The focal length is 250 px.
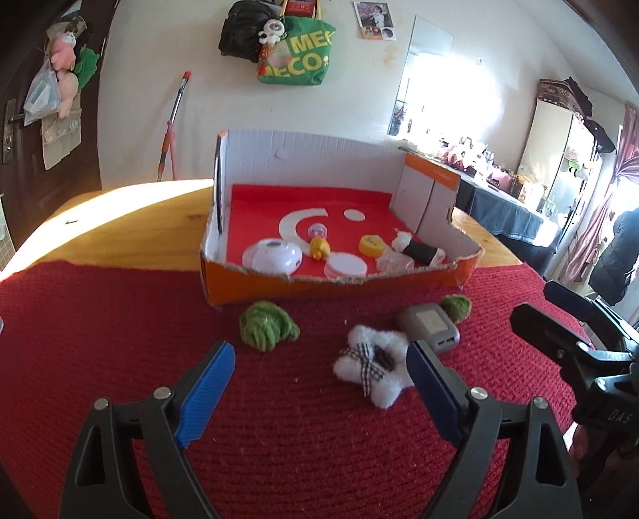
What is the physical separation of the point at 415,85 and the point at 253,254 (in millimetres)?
1595

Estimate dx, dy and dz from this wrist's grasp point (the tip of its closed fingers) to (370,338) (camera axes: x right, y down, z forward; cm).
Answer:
(3.6, 1.2, 3.9)

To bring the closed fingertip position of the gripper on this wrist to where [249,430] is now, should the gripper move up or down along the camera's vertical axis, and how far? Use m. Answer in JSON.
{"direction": "down", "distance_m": 0.054}

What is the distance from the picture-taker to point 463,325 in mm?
215

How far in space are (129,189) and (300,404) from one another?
1.577 ft

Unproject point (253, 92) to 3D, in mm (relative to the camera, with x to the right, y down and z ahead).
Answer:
(-314, -863, 904)

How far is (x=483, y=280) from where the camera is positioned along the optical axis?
0.966ft

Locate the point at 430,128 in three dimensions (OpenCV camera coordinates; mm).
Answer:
(732, -963, 1304)

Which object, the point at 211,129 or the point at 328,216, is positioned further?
the point at 211,129

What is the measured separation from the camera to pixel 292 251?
0.21 meters

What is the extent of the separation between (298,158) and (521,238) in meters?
1.56

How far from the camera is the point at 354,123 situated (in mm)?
1173

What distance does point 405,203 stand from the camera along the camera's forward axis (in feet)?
1.21

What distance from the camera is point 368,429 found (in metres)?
0.13

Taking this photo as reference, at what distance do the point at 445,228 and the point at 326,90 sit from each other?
1148 mm

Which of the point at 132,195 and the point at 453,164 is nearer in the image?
the point at 132,195

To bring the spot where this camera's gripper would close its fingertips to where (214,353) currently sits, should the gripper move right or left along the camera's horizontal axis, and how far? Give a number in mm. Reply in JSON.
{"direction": "left", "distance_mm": 44}

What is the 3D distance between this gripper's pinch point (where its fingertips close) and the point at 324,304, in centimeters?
7.6

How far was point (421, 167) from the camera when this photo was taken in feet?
1.06

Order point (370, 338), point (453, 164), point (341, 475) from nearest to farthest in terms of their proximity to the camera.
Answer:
point (341, 475), point (370, 338), point (453, 164)

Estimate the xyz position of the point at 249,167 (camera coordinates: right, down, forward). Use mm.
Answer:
(-97, -147, 308)

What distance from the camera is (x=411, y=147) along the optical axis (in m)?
1.29

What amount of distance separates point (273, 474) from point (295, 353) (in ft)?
0.28

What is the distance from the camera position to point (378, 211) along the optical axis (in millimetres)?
386

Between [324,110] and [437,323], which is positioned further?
[324,110]

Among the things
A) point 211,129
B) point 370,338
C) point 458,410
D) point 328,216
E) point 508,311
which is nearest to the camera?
point 458,410

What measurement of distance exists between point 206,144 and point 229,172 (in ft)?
3.09
